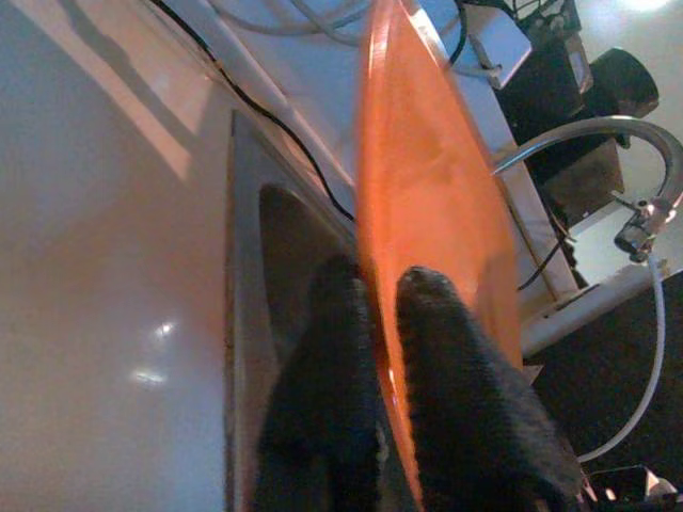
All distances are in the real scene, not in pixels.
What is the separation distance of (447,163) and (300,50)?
0.310m

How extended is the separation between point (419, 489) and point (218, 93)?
1.290ft

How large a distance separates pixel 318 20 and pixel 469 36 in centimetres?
16.3

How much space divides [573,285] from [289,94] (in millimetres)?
588

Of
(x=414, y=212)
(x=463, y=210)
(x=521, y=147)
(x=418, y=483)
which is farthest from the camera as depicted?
(x=521, y=147)

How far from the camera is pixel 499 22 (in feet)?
1.474

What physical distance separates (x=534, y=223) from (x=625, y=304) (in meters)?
0.182

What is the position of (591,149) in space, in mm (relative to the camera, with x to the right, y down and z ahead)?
(380, -176, 656)

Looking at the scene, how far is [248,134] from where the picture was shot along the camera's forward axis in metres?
0.380

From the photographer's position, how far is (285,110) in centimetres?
47.7

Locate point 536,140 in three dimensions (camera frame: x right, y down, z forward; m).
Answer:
(0.235, -0.152, 0.525)

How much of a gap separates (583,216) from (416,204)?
25.14 inches

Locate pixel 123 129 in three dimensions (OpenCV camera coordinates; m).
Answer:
(-0.118, -0.072, 0.227)

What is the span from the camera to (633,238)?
0.389 m

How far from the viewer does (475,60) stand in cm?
47.1

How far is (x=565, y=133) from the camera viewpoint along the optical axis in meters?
0.512

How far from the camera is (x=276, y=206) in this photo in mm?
359

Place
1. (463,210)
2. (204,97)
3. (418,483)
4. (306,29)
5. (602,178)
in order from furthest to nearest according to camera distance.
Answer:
(602,178), (306,29), (204,97), (463,210), (418,483)

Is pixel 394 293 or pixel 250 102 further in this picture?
pixel 250 102

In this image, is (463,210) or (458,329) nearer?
(458,329)

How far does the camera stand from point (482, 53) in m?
0.463

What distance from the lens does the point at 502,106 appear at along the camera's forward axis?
525 millimetres

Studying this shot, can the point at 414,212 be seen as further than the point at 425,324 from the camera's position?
Yes
